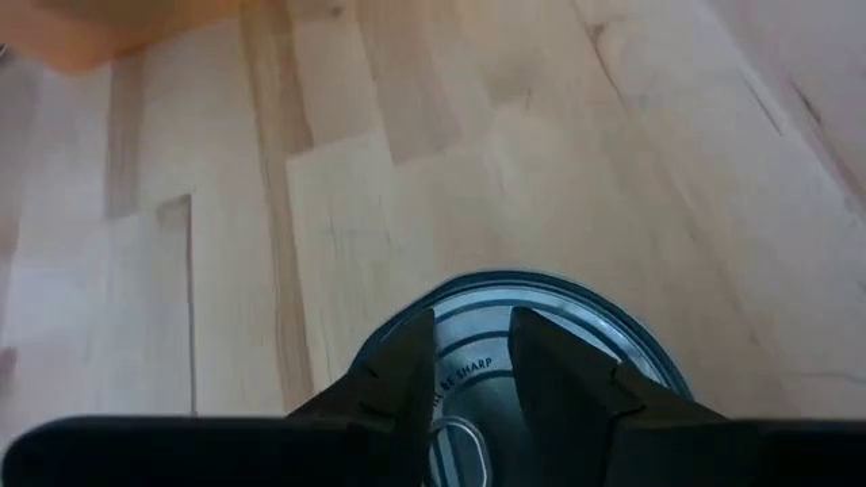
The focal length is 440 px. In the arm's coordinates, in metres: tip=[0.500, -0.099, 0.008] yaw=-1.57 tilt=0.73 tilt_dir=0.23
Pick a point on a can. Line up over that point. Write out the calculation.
Can: at (476, 395)
Spot straight below the gripper: (481, 331)
Gap right in the picture ≈ -0.002 m
Gap up in the picture ≈ -0.017 m
Picture right, in the arm's axes = (cos(yaw), sin(yaw)) = (cos(-1.57), sin(-1.57)) = (0.001, -1.000)
Picture up, in the arm's axes = (-sin(yaw), cos(yaw)) = (1.000, 0.001)
Move = gap right * picture right + gap up * picture up = -0.002 * (0.001, -1.000) + (-0.017) * (1.000, 0.001) = (-0.017, 0.002) m
Goal = tip + move = (0.500, -0.099) + (-0.017, 0.002) = (0.483, -0.097) m
Length of the move = sqrt((-0.017)^2 + 0.002^2) = 0.017 m
Lined up to begin with (within 0.02 m)? 0.017 < 0.02, so yes
